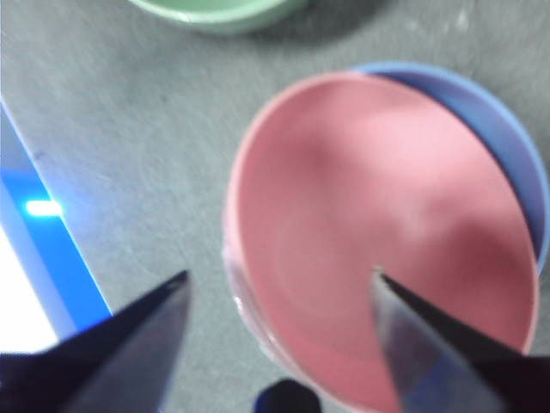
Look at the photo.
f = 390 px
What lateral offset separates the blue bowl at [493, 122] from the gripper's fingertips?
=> right: 11.1 cm
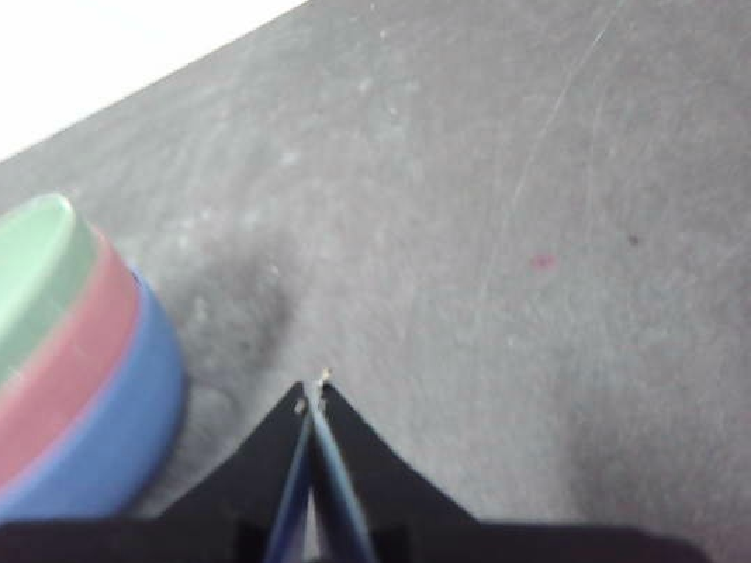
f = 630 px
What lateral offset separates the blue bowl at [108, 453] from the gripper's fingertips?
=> left: 8.5 cm
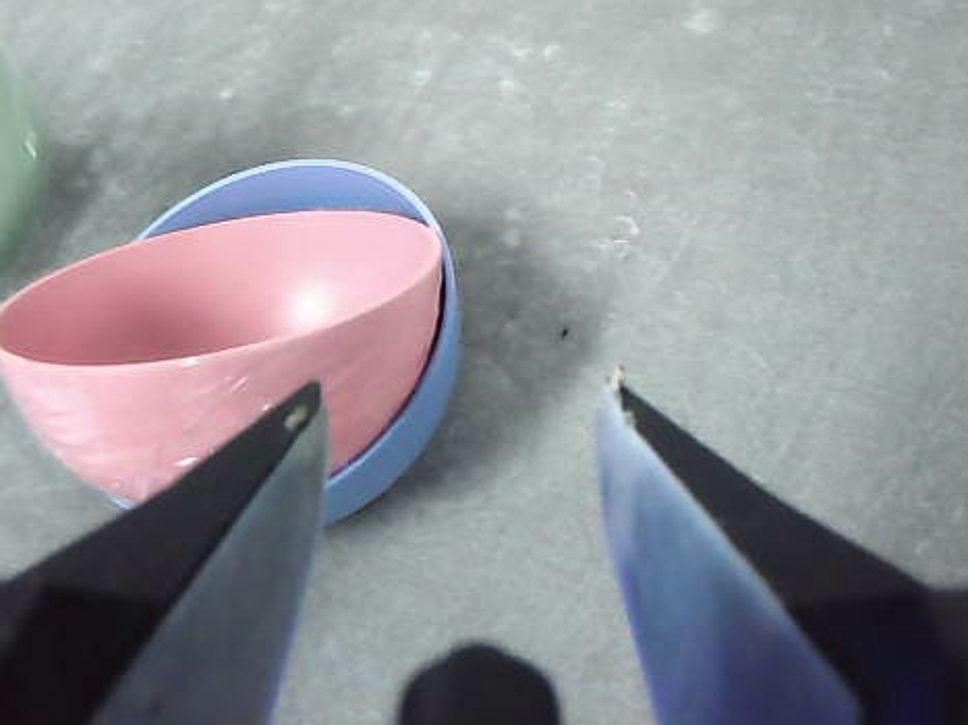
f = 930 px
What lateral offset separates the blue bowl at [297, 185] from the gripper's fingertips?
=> left: 6.8 cm
